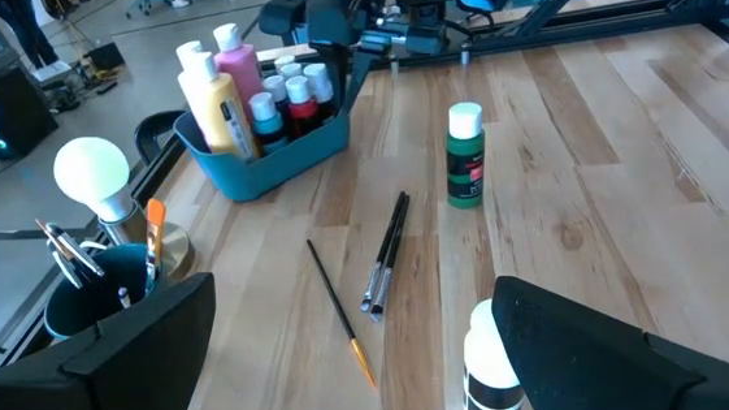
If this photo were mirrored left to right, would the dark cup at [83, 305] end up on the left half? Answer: no
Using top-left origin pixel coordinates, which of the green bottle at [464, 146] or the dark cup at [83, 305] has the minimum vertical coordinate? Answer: the green bottle
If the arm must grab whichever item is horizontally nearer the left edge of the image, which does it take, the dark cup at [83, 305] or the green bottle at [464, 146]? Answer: the dark cup
